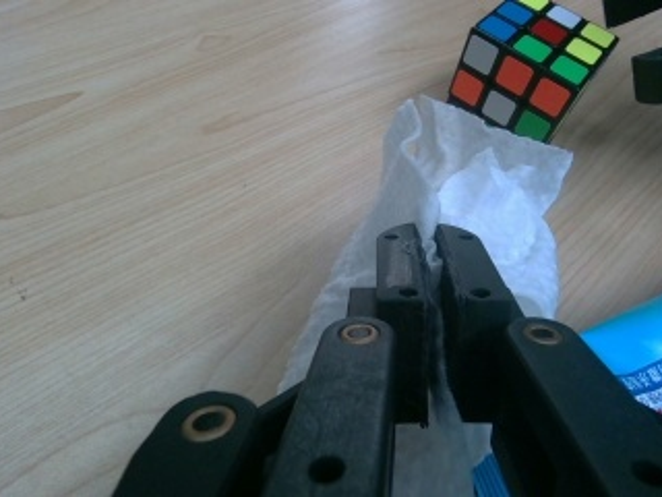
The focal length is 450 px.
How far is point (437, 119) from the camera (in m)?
0.146
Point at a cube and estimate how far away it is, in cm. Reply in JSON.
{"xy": [536, 50], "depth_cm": 19.7}
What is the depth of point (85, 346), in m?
0.158
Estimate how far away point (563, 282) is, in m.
0.205
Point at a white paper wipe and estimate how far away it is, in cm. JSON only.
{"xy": [472, 179], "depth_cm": 13.3}
